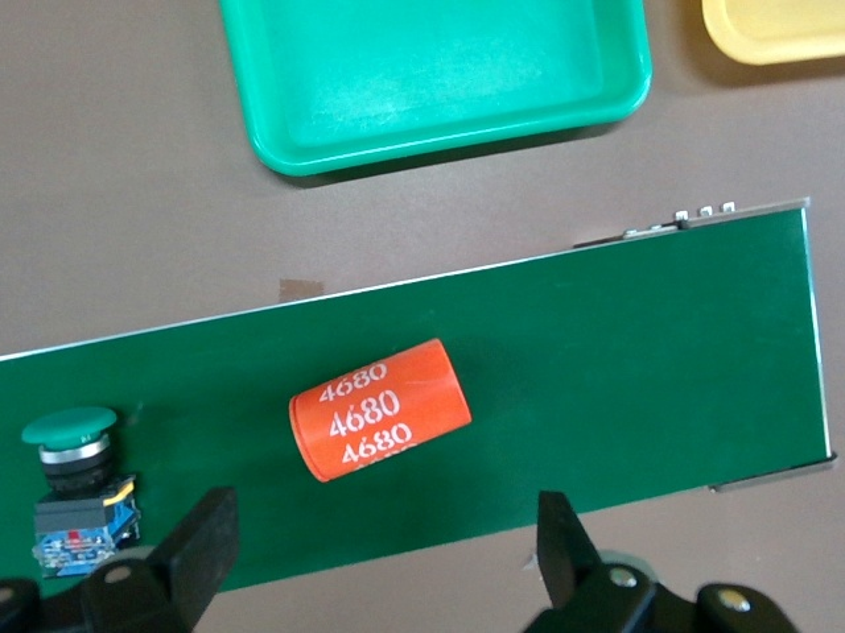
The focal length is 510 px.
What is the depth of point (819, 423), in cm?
30.0
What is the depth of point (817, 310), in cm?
36.5
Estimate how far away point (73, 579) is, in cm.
26.8
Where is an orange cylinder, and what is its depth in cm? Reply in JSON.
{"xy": [380, 409], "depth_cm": 21.8}
